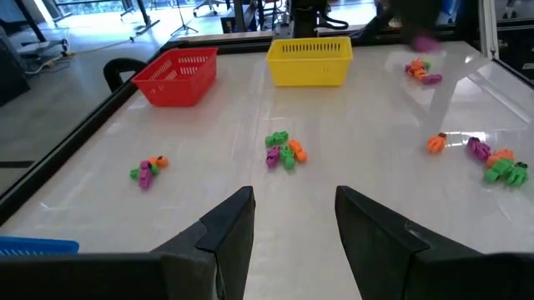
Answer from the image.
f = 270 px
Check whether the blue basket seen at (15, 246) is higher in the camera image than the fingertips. no
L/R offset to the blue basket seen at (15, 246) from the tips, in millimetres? left 206 millimetres
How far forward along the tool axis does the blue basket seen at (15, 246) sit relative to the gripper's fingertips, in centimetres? 7.2 centimetres
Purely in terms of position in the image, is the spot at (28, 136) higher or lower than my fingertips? higher
